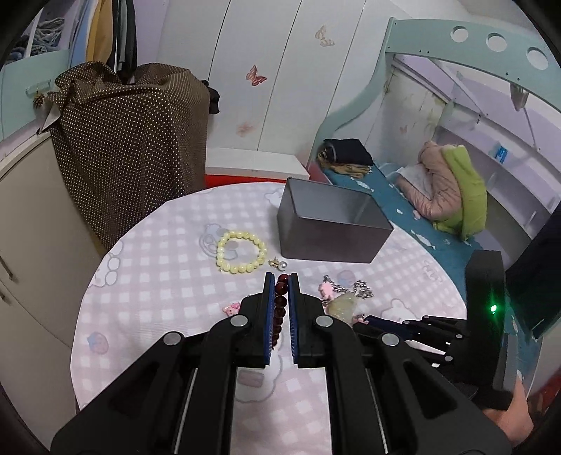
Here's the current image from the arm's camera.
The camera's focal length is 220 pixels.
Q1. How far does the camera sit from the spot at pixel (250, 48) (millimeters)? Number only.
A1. 907

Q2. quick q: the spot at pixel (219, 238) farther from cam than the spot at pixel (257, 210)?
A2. No

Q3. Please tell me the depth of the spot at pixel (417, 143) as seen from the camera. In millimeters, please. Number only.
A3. 1531

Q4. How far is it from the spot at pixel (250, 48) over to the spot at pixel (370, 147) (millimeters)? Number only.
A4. 1125

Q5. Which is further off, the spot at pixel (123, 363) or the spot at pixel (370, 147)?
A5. spot at pixel (370, 147)

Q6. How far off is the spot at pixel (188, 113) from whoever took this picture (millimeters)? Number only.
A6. 593

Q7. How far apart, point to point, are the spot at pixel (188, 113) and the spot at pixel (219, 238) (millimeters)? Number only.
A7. 550

